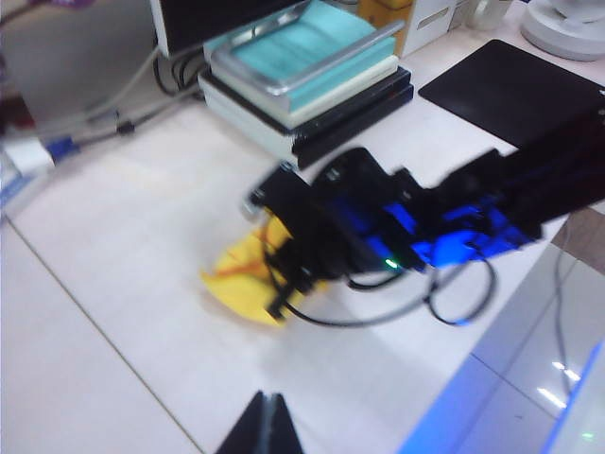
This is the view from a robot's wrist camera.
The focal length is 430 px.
fingertips to the rag at <237, 278>:
37.6 centimeters
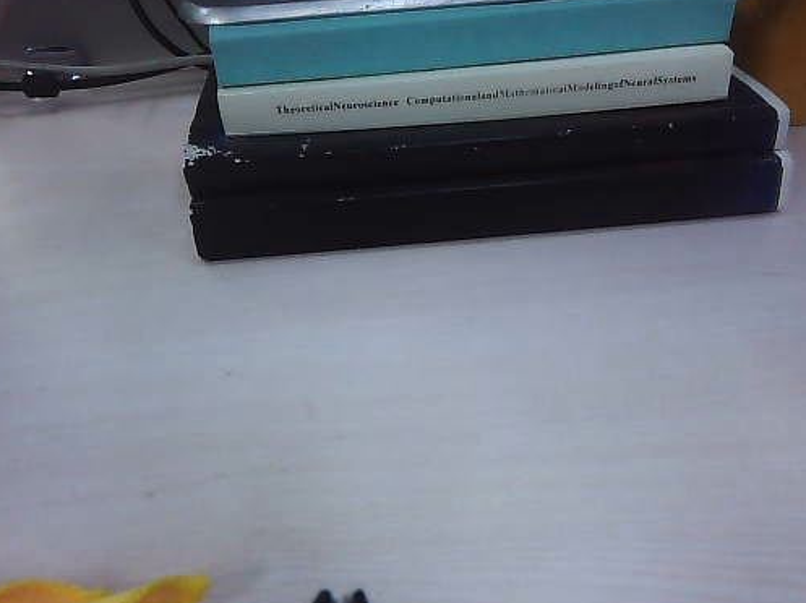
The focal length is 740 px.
fingertips to the books:
30.3 centimeters
